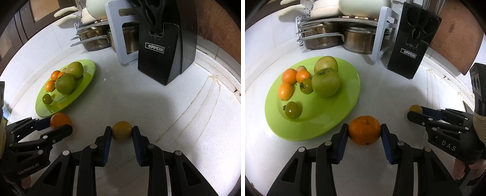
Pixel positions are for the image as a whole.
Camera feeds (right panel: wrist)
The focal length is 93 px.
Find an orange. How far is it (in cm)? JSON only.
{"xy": [364, 130], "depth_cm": 9.7}
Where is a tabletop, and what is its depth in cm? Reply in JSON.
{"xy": [395, 98], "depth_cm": 18.6}
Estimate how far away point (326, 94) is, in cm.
13.9
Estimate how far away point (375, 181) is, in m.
0.093
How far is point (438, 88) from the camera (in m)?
0.245
